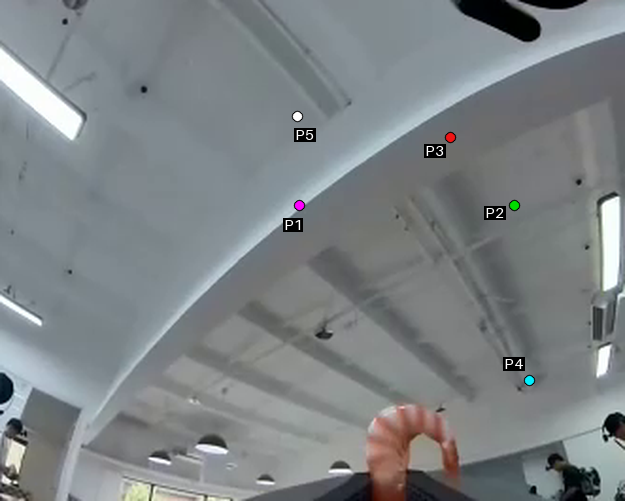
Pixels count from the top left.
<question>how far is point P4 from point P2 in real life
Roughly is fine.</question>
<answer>around 3.9 metres</answer>
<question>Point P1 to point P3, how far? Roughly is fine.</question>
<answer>around 0.6 metres</answer>
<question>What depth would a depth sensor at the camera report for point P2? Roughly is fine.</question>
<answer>around 2.2 metres</answer>
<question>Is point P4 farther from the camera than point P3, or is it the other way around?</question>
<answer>point P4</answer>
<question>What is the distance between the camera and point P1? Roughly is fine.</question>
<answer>around 1.1 metres</answer>
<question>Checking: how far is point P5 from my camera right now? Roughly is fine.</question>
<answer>around 2.3 metres</answer>
